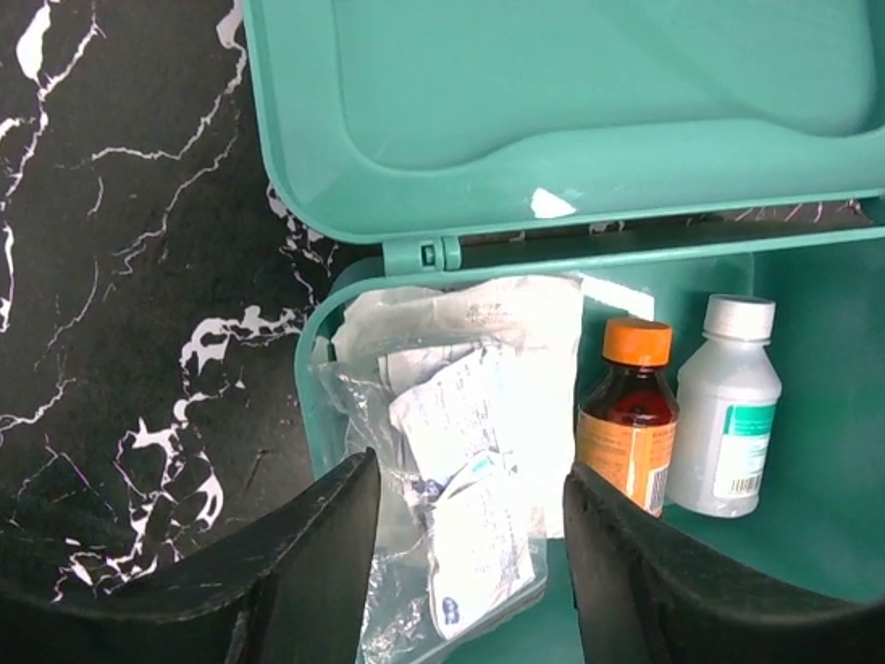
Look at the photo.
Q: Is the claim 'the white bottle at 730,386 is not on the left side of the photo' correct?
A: yes
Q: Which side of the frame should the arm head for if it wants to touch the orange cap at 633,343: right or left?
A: right
